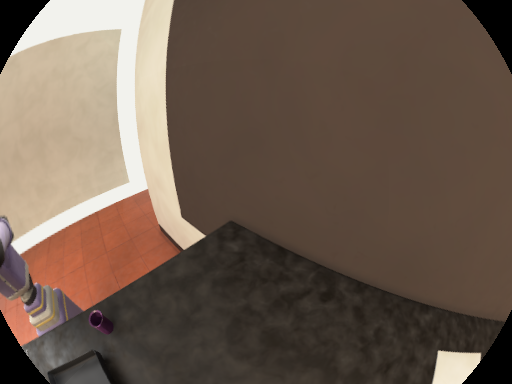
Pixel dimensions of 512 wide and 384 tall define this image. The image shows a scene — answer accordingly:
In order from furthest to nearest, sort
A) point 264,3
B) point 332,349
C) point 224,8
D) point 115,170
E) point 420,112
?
1. point 115,170
2. point 224,8
3. point 264,3
4. point 332,349
5. point 420,112

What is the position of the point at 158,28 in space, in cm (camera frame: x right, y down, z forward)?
(-57.1, -95.8, 53.7)

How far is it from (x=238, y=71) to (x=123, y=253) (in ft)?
5.747

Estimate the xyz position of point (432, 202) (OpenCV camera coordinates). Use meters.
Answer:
(0.365, 0.022, 0.213)

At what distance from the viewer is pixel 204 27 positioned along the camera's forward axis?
37.8 cm

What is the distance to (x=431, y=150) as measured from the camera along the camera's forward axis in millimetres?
190

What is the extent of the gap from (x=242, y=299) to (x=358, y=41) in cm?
62.6

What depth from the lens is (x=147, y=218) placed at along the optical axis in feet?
5.707

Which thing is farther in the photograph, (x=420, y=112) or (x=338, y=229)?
(x=338, y=229)

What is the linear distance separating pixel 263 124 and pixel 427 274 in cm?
60.2

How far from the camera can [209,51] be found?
41.2 cm

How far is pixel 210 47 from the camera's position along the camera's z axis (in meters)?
0.403

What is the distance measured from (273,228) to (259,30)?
0.580 meters

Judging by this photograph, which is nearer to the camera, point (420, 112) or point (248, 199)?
point (420, 112)

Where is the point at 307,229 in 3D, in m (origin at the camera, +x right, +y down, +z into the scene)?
(0.141, 0.103, 0.443)

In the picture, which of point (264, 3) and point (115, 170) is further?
point (115, 170)

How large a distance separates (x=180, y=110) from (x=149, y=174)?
0.825m

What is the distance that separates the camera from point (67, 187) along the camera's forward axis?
1.571 m

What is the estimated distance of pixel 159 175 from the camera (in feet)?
3.384

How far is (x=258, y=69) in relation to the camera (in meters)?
0.353

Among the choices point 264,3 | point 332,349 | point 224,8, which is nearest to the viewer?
point 332,349

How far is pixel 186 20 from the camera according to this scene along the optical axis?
0.404 meters

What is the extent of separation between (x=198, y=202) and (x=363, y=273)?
0.717m
